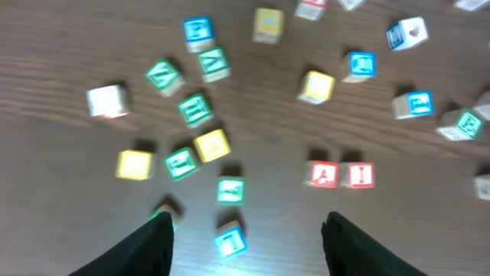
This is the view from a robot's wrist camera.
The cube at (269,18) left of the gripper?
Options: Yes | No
No

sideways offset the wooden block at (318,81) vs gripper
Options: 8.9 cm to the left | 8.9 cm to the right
8.9 cm to the right

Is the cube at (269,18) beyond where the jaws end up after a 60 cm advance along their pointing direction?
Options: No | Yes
No

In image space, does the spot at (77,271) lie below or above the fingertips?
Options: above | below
below

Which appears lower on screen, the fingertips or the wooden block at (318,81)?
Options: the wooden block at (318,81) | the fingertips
the fingertips

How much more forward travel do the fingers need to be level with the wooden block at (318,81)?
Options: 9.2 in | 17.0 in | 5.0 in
9.2 in

